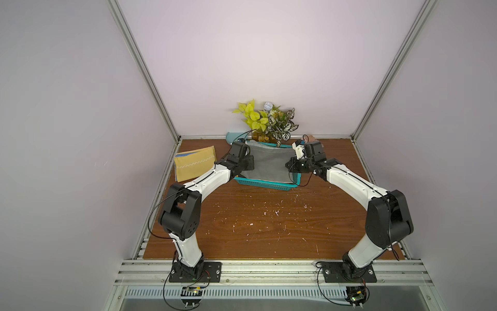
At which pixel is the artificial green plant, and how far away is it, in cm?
(271, 124), 94.2 cm
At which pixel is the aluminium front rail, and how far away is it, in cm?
(305, 271), 76.4 cm
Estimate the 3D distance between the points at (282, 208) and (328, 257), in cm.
27.8
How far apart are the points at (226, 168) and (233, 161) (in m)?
0.084
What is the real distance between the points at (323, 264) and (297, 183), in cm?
34.3
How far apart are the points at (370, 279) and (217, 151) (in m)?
0.955
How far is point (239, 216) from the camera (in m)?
0.908
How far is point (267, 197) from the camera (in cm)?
96.6
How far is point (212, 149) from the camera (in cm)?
114.7
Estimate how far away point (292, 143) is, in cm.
85.7
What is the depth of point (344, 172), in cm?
59.1
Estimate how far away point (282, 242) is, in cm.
82.4
